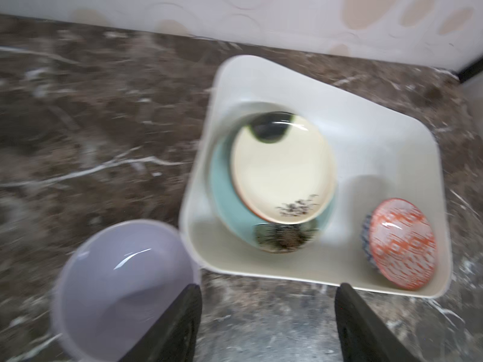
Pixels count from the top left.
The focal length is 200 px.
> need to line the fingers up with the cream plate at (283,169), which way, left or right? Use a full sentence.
For alignment with the cream plate at (283,169), the direction of travel is right.
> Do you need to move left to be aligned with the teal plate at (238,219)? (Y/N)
Y
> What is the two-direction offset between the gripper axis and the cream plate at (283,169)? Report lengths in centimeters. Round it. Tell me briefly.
Move the gripper 3cm to the right and 3cm down.
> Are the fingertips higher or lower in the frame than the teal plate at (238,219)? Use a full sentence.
In the frame, the fingertips appear lower than the teal plate at (238,219).
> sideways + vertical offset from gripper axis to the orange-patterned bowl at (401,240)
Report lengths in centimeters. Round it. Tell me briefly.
Go 22cm to the right and 14cm down.
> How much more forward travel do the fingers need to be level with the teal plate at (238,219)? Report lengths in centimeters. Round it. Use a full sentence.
The teal plate at (238,219) lies ahead of the gripper tips, along the gripper axis, by 16cm.
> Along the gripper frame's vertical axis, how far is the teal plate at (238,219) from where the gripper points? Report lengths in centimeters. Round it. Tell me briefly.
Move 8cm down.
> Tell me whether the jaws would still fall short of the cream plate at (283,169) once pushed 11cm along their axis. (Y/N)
Y
